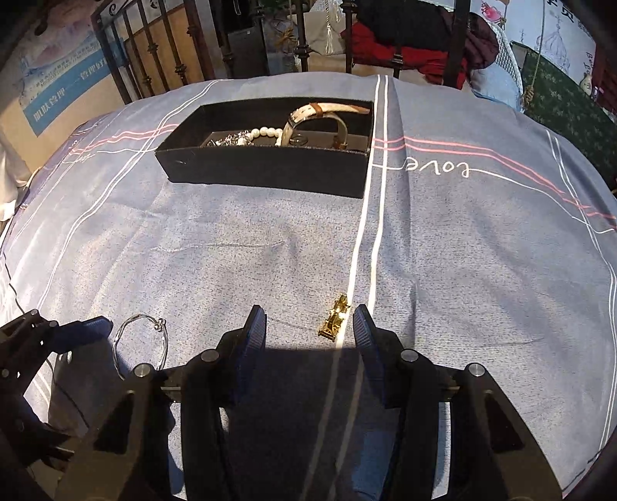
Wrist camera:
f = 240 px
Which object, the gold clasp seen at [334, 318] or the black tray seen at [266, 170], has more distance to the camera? The black tray.
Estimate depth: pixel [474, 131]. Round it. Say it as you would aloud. Twenty-one centimetres.
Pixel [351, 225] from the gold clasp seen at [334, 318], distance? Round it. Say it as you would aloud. Seven centimetres.
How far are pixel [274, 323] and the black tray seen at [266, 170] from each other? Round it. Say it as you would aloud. Eleven centimetres.
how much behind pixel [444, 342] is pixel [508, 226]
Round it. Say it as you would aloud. Three centimetres.
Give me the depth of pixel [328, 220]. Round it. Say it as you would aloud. Seventeen centimetres.
